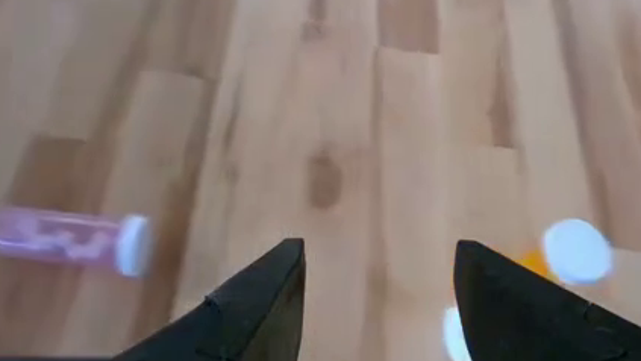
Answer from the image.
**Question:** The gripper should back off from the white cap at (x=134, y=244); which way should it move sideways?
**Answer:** right

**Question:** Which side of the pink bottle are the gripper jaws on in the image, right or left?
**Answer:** right

